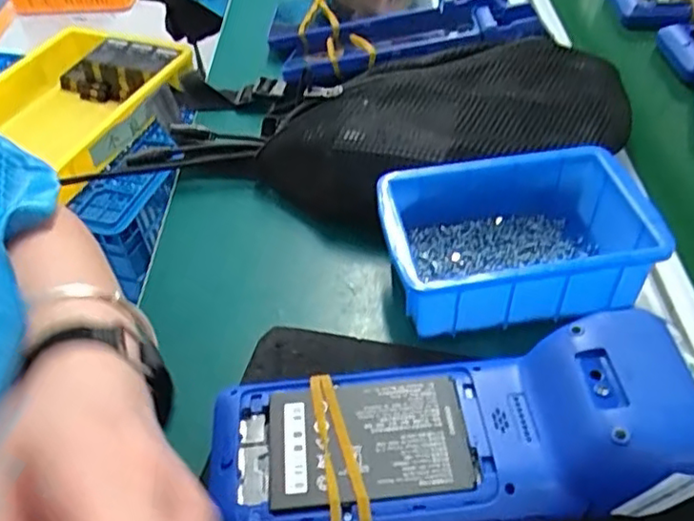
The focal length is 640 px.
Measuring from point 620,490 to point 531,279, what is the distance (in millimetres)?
110

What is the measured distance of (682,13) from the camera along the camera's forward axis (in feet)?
2.120

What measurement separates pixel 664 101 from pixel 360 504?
1.592 ft

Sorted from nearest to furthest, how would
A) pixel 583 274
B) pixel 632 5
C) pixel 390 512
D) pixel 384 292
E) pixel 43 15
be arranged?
pixel 390 512, pixel 583 274, pixel 384 292, pixel 632 5, pixel 43 15

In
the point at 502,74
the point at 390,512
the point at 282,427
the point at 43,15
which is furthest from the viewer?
the point at 43,15

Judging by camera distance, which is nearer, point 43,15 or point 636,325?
point 636,325

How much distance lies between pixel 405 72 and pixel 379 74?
0.062 ft

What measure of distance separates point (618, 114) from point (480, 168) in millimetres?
134

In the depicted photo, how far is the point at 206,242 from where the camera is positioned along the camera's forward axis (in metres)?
0.466

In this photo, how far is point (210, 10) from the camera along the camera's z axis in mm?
1154

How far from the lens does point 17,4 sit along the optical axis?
1973 mm

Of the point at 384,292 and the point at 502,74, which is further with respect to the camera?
the point at 502,74

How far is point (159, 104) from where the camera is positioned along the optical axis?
51.0cm

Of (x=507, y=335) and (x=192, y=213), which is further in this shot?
(x=192, y=213)

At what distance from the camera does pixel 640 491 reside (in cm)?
26.3

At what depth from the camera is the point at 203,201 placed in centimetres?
46.8

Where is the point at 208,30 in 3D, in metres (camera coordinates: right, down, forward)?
(-0.258, -0.429, 1.190)

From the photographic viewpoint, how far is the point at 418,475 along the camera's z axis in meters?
0.282

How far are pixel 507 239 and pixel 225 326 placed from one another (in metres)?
0.203

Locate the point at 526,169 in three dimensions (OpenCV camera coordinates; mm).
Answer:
(111, -56, 396)

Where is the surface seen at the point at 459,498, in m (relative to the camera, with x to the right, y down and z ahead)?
(0.049, 0.102, 0.275)

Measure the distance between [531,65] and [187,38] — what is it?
3.104 feet

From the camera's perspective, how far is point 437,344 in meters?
0.359
